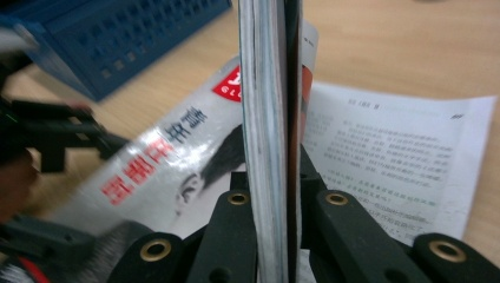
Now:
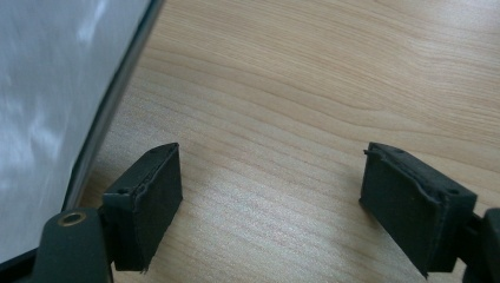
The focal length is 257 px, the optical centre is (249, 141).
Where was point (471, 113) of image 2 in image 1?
out of view
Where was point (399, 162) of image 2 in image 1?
on the gripper
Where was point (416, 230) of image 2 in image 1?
on the gripper
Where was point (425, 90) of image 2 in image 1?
out of view
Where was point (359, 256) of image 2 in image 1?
out of view
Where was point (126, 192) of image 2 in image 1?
on the gripper
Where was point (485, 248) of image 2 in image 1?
on the gripper
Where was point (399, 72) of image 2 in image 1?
out of view
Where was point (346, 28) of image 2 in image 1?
out of view
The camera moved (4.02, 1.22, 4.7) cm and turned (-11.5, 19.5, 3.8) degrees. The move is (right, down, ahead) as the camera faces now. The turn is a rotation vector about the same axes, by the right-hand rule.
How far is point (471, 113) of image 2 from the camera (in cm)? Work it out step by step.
Match in image 1: out of view, so can't triangulate
Estimated depth ≈ 12.2 cm
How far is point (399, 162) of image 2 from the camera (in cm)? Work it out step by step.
Match in image 1: it moves with the camera, so can't triangulate
Estimated depth ≈ 7.3 cm
